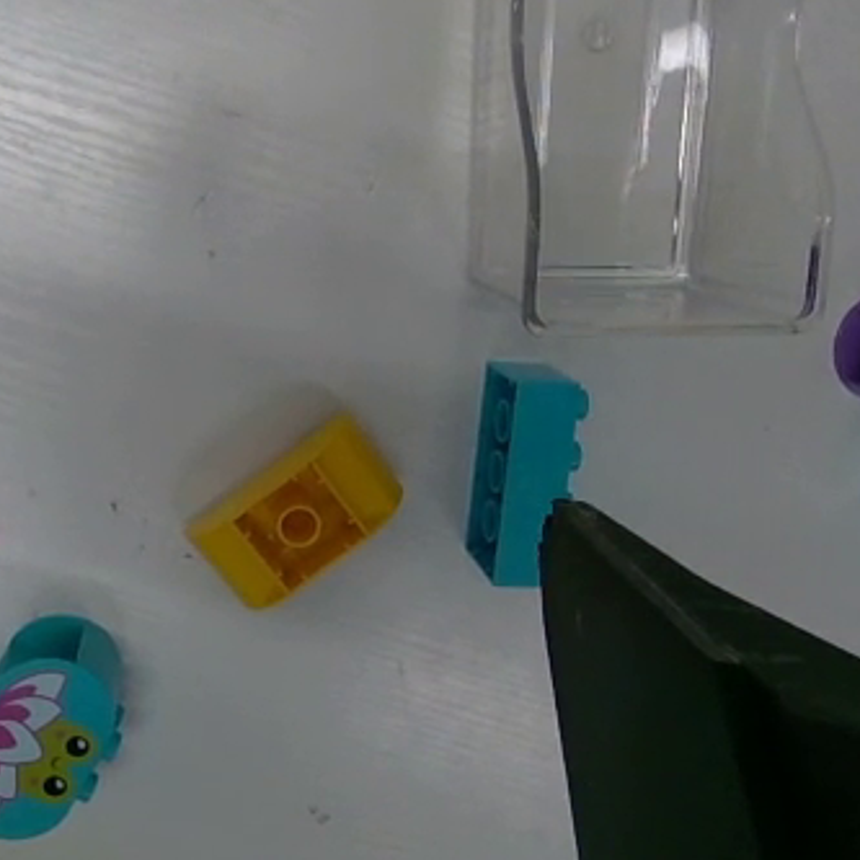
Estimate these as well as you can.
Operator: After a quarter turn clockwise, is the yellow plastic brick located at (326,491) below or above the long teal plastic brick located at (533,406)?
A. below
B. above
Robot: B
Operator: If the long teal plastic brick located at (533,406) were mistakenly moved to exactly where the yellow plastic brick located at (326,491) is, would it shift to the left or right?
A. right
B. left
Robot: B
